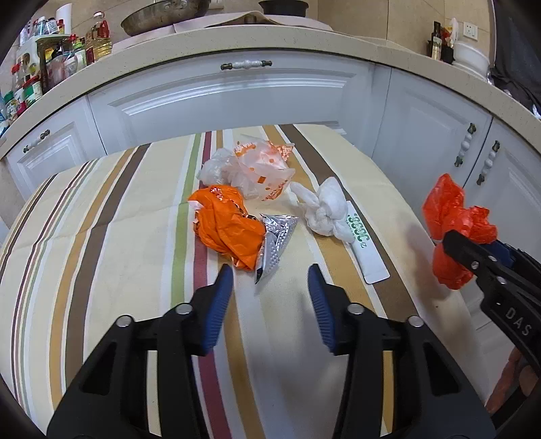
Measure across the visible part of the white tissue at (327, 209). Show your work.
Real span ≈ 4.0 cm
Edge pixels: (306, 219), (346, 201)
Span in pixels = √((346 - 306)² + (219 - 201)²) = 44 px
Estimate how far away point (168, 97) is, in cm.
38.1
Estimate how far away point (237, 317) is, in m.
0.136
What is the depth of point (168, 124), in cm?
42.6
